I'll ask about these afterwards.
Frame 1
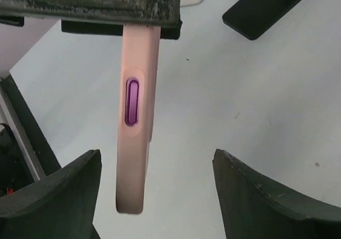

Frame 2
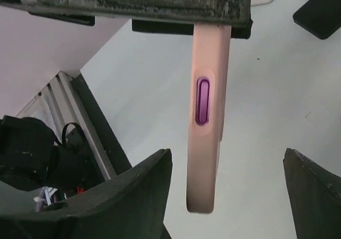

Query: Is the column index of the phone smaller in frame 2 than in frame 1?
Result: No
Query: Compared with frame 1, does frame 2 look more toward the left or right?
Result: Left
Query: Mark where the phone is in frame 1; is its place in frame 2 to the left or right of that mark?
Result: Right
